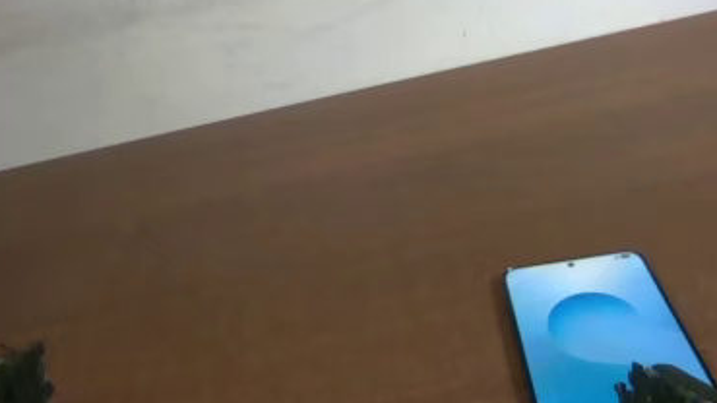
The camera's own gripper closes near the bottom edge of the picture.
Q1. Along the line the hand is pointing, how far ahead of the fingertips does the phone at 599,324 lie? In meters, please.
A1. 0.170 meters.

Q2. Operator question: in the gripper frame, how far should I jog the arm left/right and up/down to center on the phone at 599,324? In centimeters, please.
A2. 12.3 centimeters to the right / 13.0 centimeters down.

